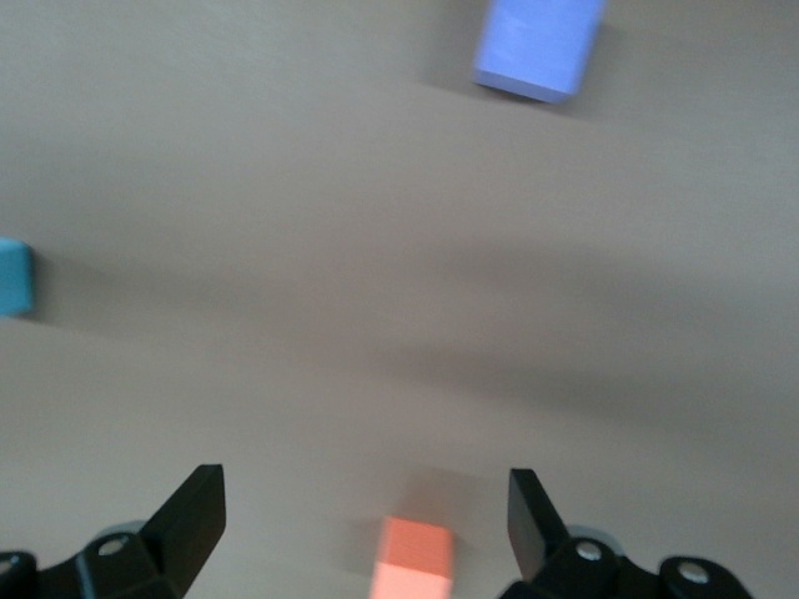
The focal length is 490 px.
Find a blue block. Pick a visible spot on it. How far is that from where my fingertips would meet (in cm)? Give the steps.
Where the fingertips would meet: at (370, 477), depth ≈ 16.4 cm
Blue block: at (15, 255), depth ≈ 40.8 cm
Forward = object depth - fingertip depth = 40.8 - 16.4 = 24.4 cm
Right of the fingertips ≈ -31.9 cm
Down from the fingertips ≈ -9.9 cm
Straight-line distance = √(forward² + right² + down²) = √(24.4² + (-31.9)² + (-9.9)²) = 41.4 cm
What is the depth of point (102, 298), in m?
0.423
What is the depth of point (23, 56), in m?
0.367
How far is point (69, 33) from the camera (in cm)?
35.9
